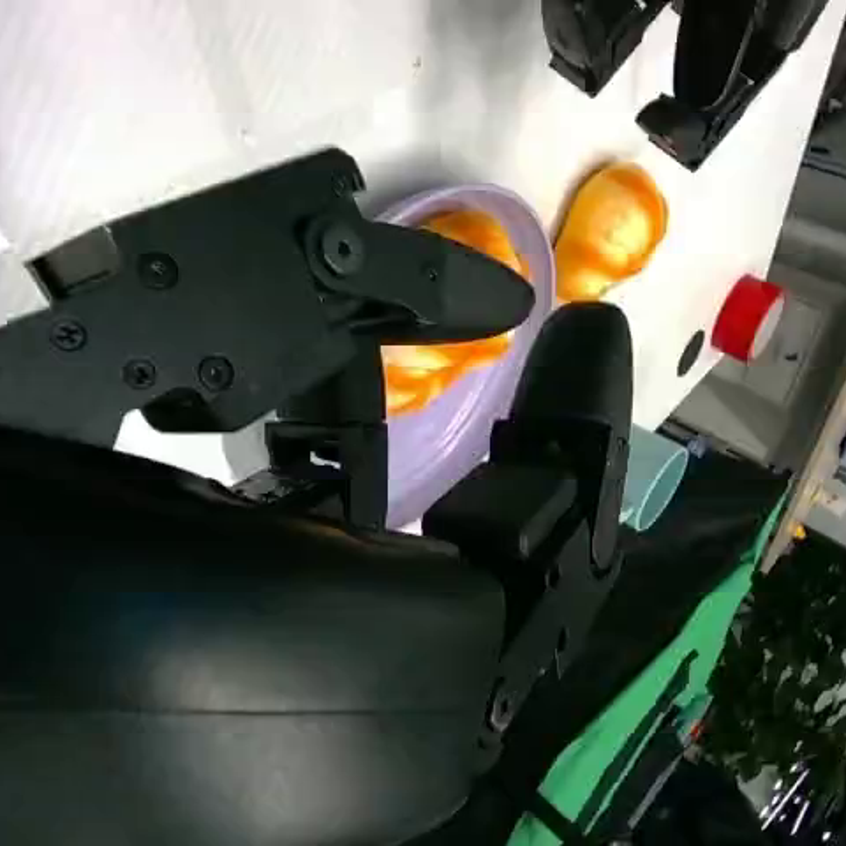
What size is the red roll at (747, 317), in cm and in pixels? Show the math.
Actual size ≈ 9.1 cm
Edges: (729, 355), (766, 281)
Size in pixels = sqrt((766 - 729)^2 + (355 - 281)^2) = 83 px
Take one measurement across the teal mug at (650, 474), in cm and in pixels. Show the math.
Actual size ≈ 7.7 cm
Edges: (633, 528), (663, 436)
Size in pixels = sqrt((663 - 633)^2 + (528 - 436)^2) = 97 px
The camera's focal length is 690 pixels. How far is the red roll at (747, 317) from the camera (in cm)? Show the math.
Depth = focal length * actual size / size in pixels = 690 * 9.1 / 83 = 75.7 cm
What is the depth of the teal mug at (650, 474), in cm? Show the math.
Depth = focal length * actual size / size in pixels = 690 * 7.7 / 97 = 54.8 cm
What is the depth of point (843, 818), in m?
4.514
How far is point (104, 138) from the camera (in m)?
0.201
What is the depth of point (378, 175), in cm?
29.1
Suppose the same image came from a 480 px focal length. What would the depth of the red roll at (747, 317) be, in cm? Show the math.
Depth = focal length * actual size / size in pixels = 480 * 9.1 / 83 = 52.6 cm
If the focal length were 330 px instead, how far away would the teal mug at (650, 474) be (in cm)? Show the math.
Depth = focal length * actual size / size in pixels = 330 * 7.7 / 97 = 26.2 cm
